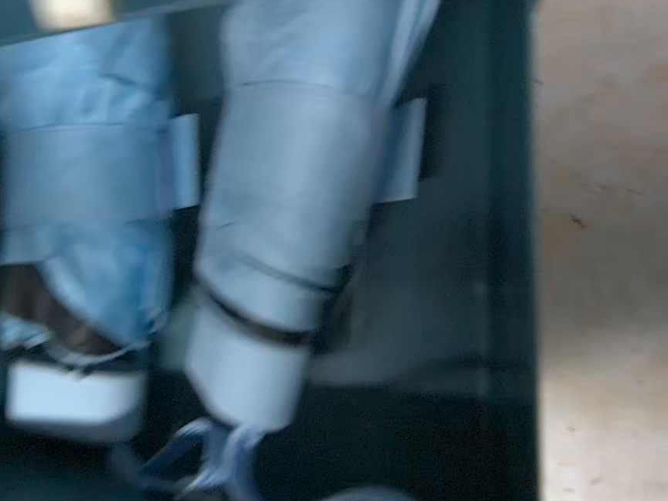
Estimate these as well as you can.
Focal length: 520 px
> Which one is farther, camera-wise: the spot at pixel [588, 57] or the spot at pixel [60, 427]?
the spot at pixel [588, 57]
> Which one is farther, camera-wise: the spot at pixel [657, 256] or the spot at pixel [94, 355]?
the spot at pixel [657, 256]
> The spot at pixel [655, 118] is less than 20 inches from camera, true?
yes
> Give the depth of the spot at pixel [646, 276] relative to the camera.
9.9 inches
